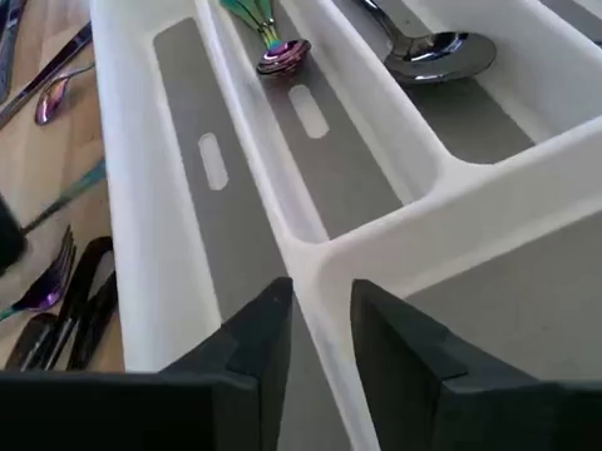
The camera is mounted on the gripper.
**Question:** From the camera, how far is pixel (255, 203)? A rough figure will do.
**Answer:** approx. 0.20 meters

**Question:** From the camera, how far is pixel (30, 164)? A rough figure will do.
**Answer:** approx. 0.29 meters

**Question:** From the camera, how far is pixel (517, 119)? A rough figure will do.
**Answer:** approx. 0.18 meters

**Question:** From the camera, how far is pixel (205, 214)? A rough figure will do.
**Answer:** approx. 0.21 meters

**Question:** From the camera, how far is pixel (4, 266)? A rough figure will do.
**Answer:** approx. 0.15 meters

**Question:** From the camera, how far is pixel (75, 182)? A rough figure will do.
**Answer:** approx. 0.26 meters

